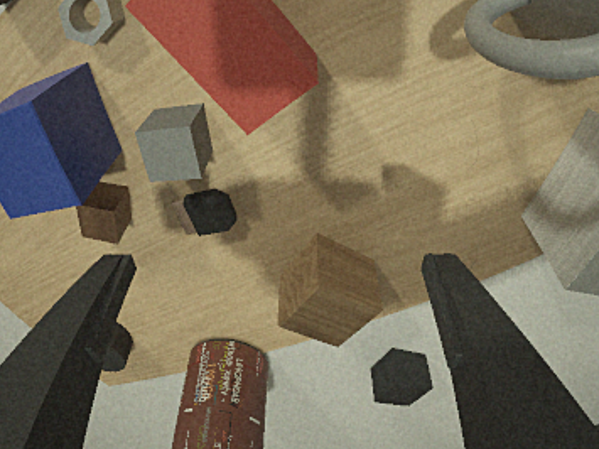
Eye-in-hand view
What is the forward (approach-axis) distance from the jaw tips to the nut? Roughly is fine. 9 centimetres
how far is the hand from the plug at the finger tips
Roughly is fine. 11 centimetres
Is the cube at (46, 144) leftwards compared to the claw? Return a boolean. True
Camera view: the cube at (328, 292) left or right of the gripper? Right
